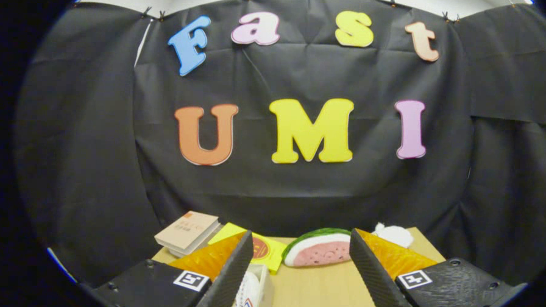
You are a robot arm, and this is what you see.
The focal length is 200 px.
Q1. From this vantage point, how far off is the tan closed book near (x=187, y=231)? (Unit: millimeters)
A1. 646

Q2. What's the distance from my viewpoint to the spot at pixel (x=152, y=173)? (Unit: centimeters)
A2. 91.8

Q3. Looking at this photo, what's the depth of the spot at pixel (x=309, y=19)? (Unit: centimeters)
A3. 69.6

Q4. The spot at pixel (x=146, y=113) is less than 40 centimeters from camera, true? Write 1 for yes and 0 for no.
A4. 0

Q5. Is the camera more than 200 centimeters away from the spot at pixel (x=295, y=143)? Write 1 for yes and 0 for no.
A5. 0

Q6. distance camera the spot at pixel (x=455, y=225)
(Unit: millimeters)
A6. 656

